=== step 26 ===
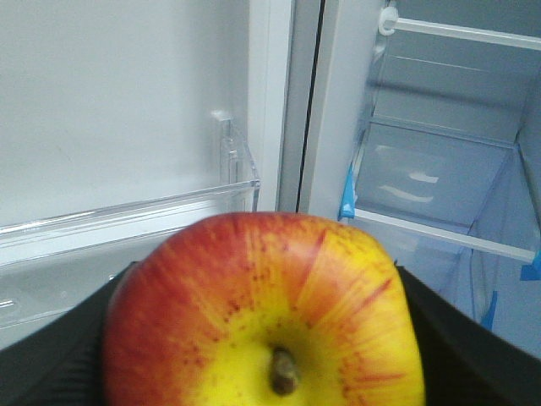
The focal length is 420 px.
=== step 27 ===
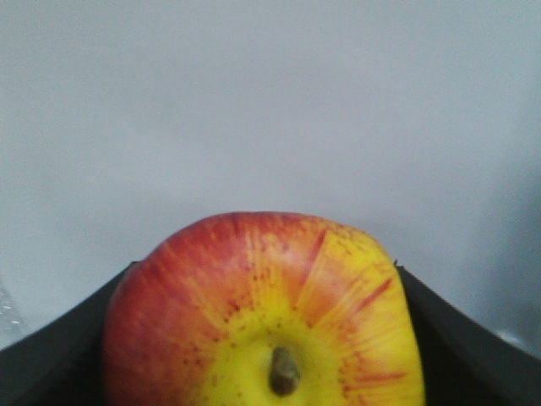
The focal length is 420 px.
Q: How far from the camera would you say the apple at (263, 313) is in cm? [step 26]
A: 8.2 centimeters
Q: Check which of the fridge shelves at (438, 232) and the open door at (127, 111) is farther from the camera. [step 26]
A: the fridge shelves
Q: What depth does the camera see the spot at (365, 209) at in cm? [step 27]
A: 21.6 centimeters
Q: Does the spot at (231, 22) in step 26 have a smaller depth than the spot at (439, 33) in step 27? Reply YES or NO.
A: NO
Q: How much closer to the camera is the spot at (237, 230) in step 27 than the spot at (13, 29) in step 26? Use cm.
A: 16.9 centimeters
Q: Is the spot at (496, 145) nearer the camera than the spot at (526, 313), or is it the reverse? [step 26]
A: the spot at (526, 313)
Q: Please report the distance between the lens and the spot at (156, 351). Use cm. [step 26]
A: 7.8 centimeters
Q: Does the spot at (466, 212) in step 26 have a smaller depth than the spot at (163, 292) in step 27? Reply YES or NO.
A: NO
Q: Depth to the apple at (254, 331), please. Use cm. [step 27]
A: 7.7 centimeters
